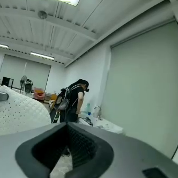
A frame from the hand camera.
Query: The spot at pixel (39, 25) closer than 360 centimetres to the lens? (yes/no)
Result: yes
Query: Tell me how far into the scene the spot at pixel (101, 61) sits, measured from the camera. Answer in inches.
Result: 83.6
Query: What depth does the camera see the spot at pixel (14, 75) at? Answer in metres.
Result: 3.475
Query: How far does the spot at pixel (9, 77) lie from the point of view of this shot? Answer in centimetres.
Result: 334.6
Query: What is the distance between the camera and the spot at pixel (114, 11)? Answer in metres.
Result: 1.265
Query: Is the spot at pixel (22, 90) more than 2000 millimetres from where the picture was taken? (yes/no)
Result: yes
